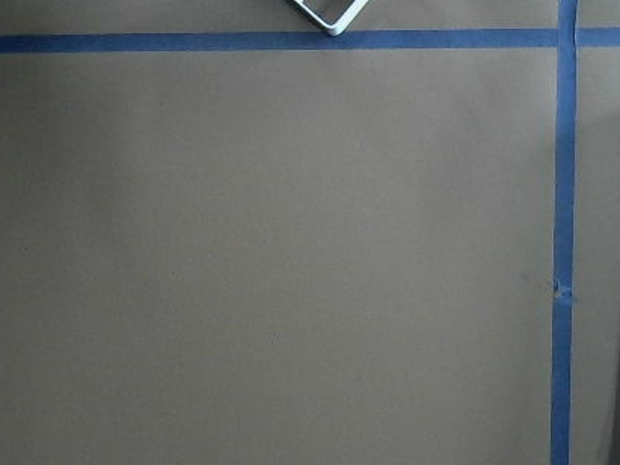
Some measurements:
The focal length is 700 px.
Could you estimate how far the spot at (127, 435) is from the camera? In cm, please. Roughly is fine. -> 40
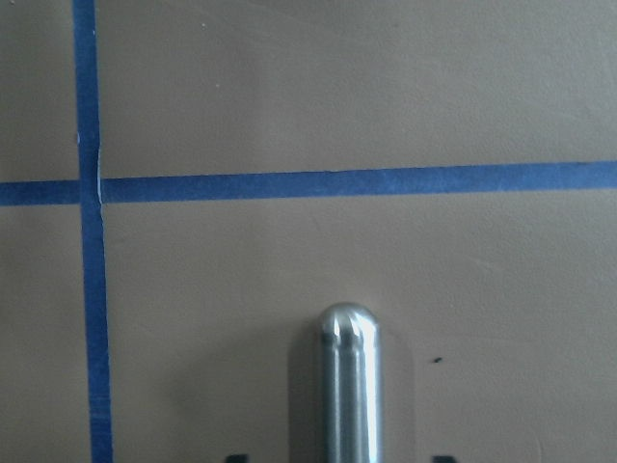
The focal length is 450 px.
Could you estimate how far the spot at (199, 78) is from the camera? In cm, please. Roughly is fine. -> 18
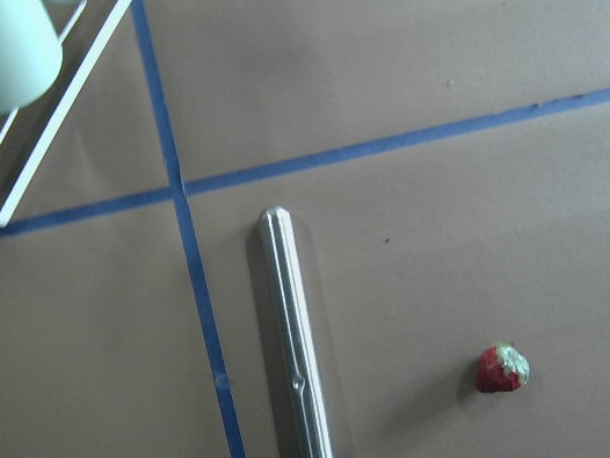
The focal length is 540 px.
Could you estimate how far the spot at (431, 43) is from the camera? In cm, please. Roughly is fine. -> 40
